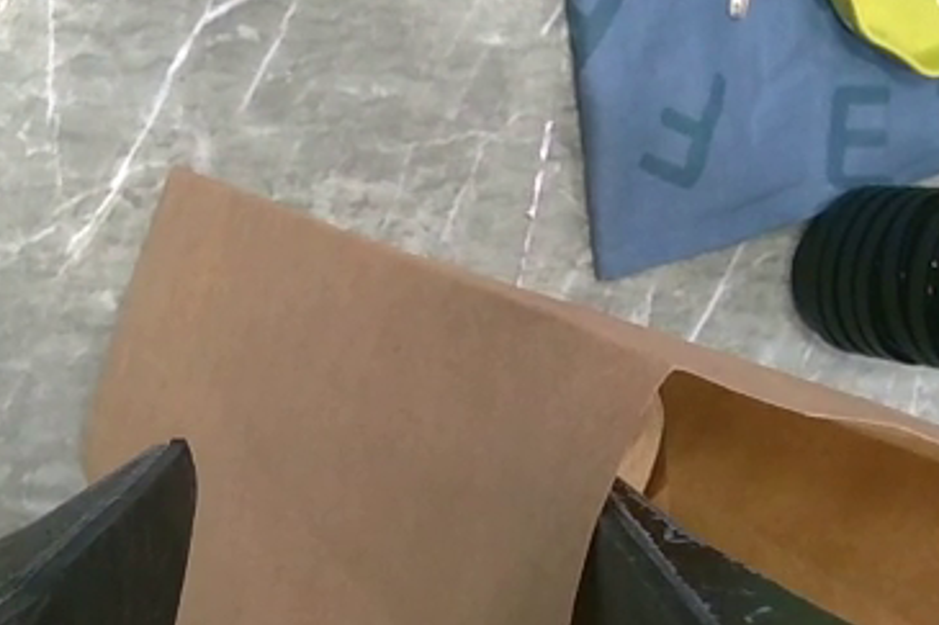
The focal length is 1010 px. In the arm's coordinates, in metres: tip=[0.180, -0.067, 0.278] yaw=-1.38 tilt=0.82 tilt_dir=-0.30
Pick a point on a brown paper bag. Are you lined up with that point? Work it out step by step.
Brown paper bag: pixel (407, 425)
Spot straight below the gripper: (92, 277)
Gap right in the picture ≈ 0.013 m
Gap up in the picture ≈ 0.000 m
Picture right, in the arm's axes = (cos(yaw), sin(yaw)) = (cos(-1.38), sin(-1.38)) = (0.190, -0.982)
Picture up, in the arm's axes = (-sin(yaw), cos(yaw)) = (0.982, 0.190)
Move = gap right · picture right + gap up · picture up = 0.013 · (0.190, -0.982) + 0.000 · (0.982, 0.190) = (0.002, -0.013) m
New position = tip + move = (0.180, -0.067) + (0.002, -0.013) = (0.182, -0.080) m
Distance to move = √(0.002² + (-0.013)²) = 0.013 m
Lined up (within 0.02 m)? 0.013 < 0.02, so yes
